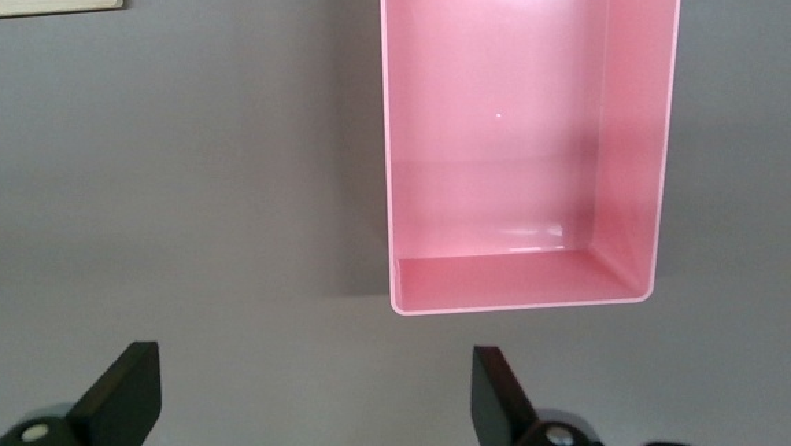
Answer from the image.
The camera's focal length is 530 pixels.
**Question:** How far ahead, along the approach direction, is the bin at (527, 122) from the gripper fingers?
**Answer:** Estimated 15.2in.

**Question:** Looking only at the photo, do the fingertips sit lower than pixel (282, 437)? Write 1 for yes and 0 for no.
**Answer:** 0.

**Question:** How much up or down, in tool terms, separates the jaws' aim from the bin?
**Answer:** Looks like 2.2in up.

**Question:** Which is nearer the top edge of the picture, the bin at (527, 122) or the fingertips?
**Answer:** The bin at (527, 122) is nearer the top of the picture than the fingertips.

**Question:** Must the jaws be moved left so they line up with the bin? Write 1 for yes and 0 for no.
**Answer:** 0

